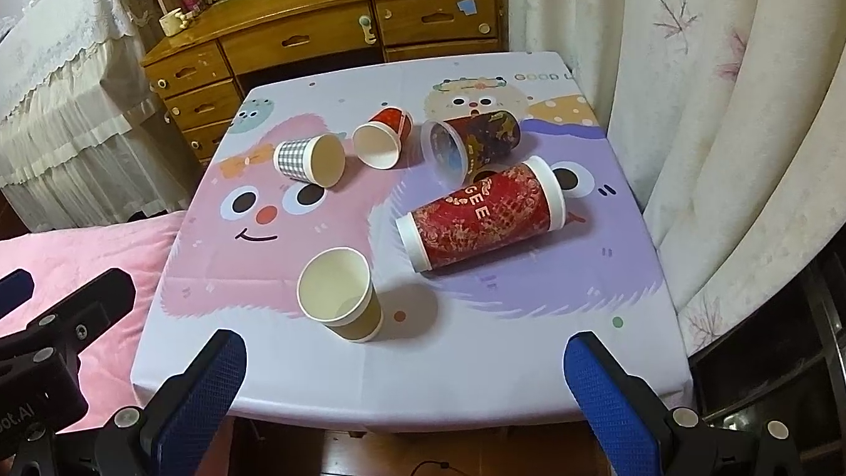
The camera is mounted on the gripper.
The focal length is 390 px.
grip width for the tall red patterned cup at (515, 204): 0.079 meters
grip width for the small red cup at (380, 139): 0.075 meters
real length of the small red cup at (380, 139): 0.105 meters
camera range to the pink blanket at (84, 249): 0.852 meters
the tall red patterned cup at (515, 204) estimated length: 0.192 meters
